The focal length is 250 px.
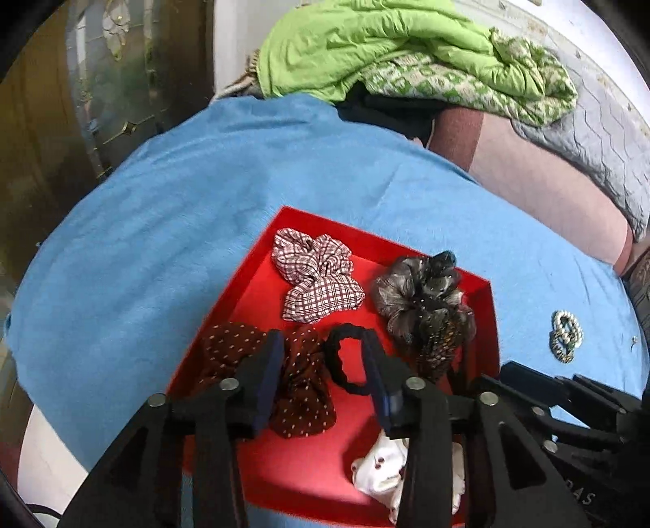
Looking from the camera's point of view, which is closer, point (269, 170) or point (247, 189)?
point (247, 189)

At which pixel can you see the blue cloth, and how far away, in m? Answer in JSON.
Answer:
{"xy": [162, 243], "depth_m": 0.230}

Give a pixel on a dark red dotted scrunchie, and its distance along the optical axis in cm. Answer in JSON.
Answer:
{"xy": [304, 390], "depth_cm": 13.9}

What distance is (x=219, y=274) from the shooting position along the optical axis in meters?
0.217

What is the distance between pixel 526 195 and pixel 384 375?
0.621 meters

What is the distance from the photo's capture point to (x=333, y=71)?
1.416 ft

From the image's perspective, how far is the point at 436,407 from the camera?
0.208 feet

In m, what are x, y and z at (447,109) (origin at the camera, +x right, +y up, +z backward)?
(0.290, 0.380, -0.439)

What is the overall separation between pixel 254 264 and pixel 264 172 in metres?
0.177

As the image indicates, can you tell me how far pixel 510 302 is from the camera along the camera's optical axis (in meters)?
0.252

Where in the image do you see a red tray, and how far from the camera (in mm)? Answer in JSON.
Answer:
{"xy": [227, 308], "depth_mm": 181}

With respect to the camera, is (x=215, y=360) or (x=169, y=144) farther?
(x=169, y=144)

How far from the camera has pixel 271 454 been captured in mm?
132

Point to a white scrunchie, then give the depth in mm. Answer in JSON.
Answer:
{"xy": [382, 471], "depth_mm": 116}

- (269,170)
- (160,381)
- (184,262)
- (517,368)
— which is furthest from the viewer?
(269,170)

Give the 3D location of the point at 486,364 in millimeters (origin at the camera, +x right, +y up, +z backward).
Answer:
(147, -84, -179)

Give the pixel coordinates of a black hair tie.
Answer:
(345, 357)

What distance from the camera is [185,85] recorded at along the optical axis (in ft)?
2.067

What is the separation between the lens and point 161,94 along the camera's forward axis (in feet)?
1.853

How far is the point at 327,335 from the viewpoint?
0.195 metres

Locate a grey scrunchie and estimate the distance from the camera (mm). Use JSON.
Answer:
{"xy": [406, 288], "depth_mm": 197}

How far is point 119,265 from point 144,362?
121 millimetres

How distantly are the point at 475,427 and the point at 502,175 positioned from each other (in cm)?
59.4
